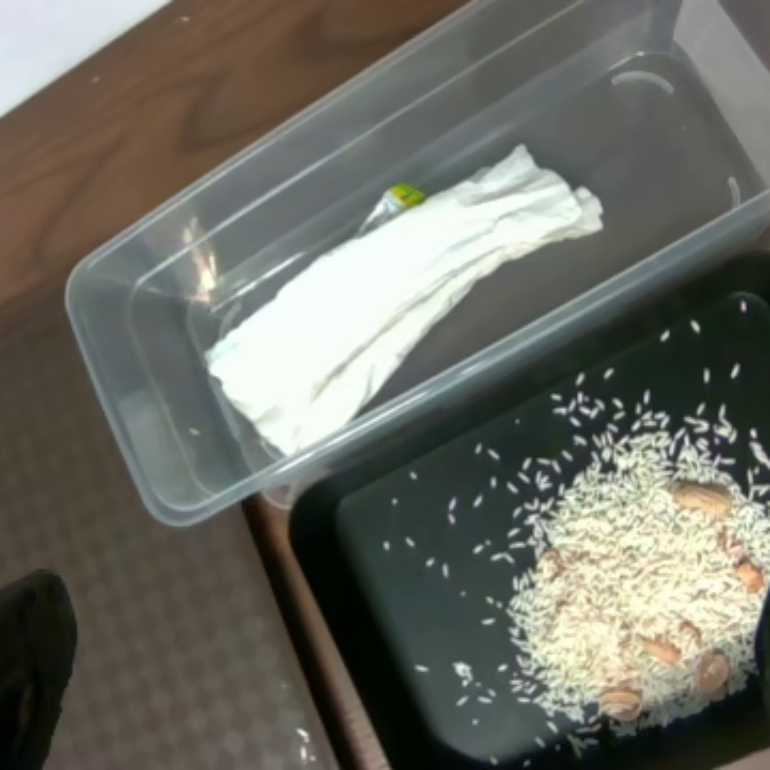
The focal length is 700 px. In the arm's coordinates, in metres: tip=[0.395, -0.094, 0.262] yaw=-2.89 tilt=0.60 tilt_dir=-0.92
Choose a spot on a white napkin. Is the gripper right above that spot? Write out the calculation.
White napkin: pixel (300, 364)
Spot straight below the gripper: (544, 514)
Error right in the picture ≈ -0.116 m
Error up in the picture ≈ 0.073 m
Picture right, in the arm's axes = (cos(yaw), sin(yaw)) = (cos(-2.89), sin(-2.89)) = (-0.969, -0.249)
Picture up, in the arm's axes = (-sin(yaw), cos(yaw)) = (0.249, -0.969)
Move = error right * picture right + error up * picture up = -0.116 * (-0.969, -0.249) + 0.073 * (0.249, -0.969) = (0.131, -0.042) m
Goal = tip + move = (0.395, -0.094) + (0.131, -0.042) = (0.526, -0.136) m
Distance to move = sqrt(0.131^2 + (-0.042)^2) = 0.138 m
Lined up (within 0.02 m)? 0.138 >= 0.02, so no
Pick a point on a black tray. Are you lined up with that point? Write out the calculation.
Black tray: pixel (405, 612)
Spot straight below the gripper: (544, 514)
Error right in the picture ≈ -0.072 m
Error up in the picture ≈ -0.053 m
Picture right, in the arm's axes = (cos(yaw), sin(yaw)) = (cos(-2.89), sin(-2.89)) = (-0.969, -0.249)
Picture up, in the arm's axes = (-sin(yaw), cos(yaw)) = (0.249, -0.969)
Move = error right * picture right + error up * picture up = -0.072 * (-0.969, -0.249) + (-0.053) * (0.249, -0.969) = (0.057, 0.069) m
Goal = tip + move = (0.395, -0.094) + (0.057, 0.069) = (0.452, -0.025) m
Distance to move = sqrt(0.057^2 + 0.069^2) = 0.089 m
Lined up (within 0.02 m)? 0.089 >= 0.02, so no
